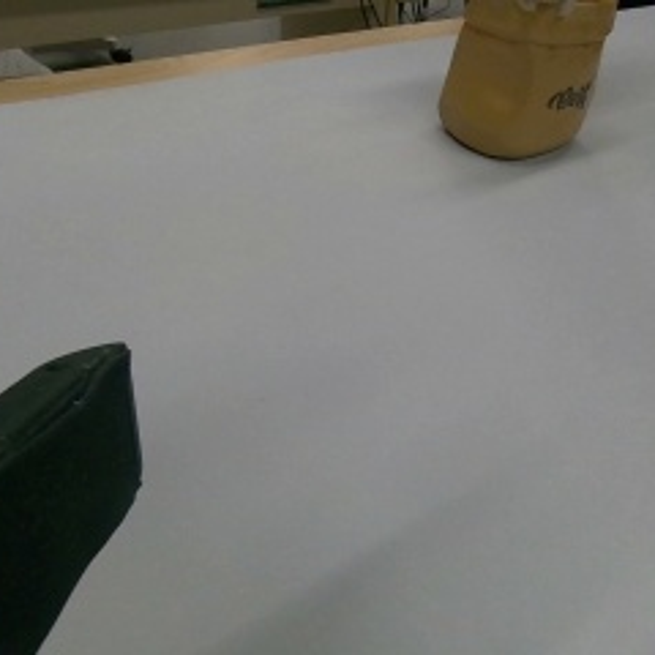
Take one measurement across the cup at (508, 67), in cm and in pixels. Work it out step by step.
True size ≈ 7.6 cm
Edge pixels: (454, 53), (594, 89)
Size in the image = √((594 − 454)² + (89 − 53)²) = 145 px
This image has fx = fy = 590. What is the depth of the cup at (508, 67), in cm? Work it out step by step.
Distance from the camera = focal length × true size / size in the image = 590 × 7.6 / 145 = 30.9 cm
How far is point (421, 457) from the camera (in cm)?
17.6
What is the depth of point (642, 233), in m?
0.276
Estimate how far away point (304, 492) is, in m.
0.164
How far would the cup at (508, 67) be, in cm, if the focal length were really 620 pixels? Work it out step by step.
Distance from the camera = focal length × true size / size in the image = 620 × 7.6 / 145 = 32.5 cm
